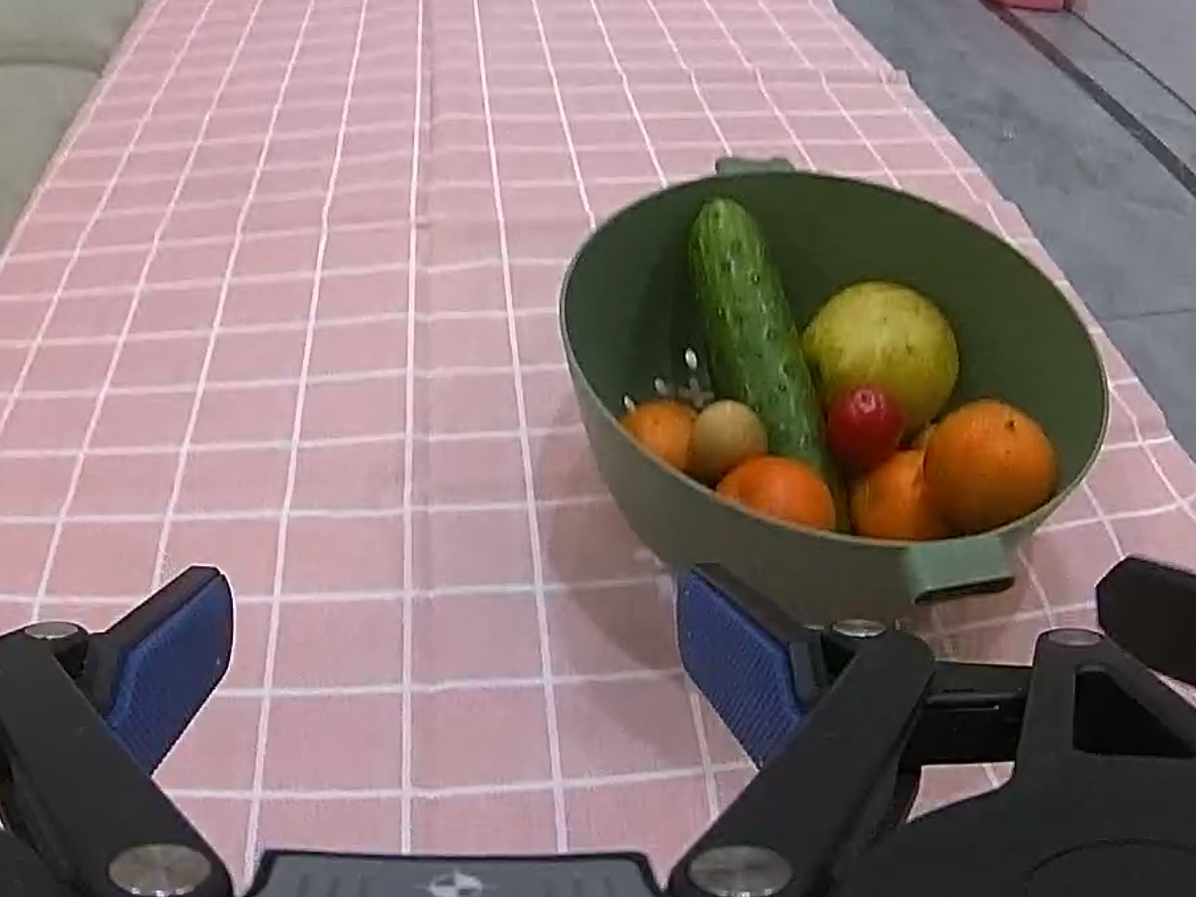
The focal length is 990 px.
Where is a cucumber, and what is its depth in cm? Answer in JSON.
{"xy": [752, 327], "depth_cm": 34.7}
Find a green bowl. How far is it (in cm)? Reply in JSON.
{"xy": [1016, 287], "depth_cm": 33.7}
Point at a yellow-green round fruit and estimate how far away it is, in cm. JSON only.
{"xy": [881, 347], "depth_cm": 33.6}
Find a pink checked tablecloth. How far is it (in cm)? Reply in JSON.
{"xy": [396, 208], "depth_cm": 52.5}
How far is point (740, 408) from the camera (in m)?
0.318
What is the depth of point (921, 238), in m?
0.369
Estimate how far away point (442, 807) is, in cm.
27.4
